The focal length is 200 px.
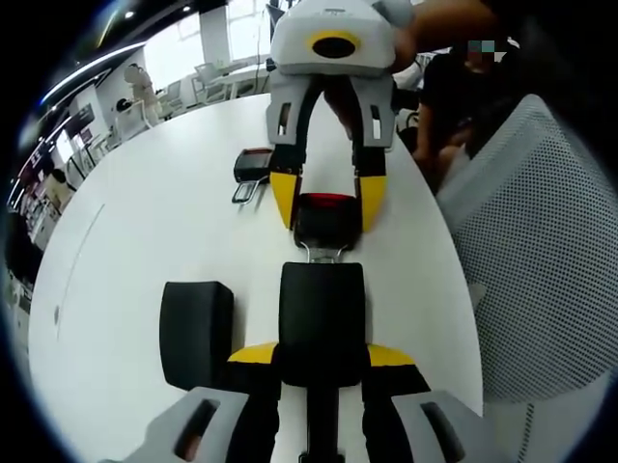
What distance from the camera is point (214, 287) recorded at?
117 mm

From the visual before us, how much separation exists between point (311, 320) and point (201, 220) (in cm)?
15.6

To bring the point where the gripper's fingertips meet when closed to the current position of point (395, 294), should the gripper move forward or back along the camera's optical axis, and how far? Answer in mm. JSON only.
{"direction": "forward", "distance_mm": 30}

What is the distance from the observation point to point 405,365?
7.8cm

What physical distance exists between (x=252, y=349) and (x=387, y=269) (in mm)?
115

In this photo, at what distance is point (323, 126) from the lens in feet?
0.958

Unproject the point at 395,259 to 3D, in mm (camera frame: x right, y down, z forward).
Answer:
(63, 12, 162)

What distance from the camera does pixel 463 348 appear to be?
118 mm

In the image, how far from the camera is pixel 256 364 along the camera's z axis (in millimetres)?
80

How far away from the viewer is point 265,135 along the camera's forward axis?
0.280 meters

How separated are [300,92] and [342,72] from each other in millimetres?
35

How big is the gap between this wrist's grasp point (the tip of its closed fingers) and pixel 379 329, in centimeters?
4.2

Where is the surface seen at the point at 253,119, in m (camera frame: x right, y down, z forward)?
(-0.125, -0.242, 0.327)

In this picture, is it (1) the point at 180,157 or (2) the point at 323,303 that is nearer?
(2) the point at 323,303

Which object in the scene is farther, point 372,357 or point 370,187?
point 370,187

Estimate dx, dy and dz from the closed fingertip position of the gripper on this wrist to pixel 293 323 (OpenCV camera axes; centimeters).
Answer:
(-1.7, -1.7, -1.4)

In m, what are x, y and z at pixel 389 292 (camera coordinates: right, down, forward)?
(0.054, 0.036, 0.147)

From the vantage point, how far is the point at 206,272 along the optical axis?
0.153 meters

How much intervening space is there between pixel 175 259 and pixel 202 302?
81mm

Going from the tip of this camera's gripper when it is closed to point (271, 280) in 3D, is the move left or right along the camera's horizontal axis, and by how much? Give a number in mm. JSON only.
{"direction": "left", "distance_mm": 39}

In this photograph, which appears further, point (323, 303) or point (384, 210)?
point (384, 210)

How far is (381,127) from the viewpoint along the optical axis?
0.136 meters

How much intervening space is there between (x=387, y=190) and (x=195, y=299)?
0.203 meters

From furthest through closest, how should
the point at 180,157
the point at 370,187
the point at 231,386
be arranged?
1. the point at 180,157
2. the point at 370,187
3. the point at 231,386

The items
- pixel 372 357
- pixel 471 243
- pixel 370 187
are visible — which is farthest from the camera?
pixel 471 243

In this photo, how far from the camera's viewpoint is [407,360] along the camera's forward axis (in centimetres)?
8.1

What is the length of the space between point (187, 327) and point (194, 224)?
0.116 metres
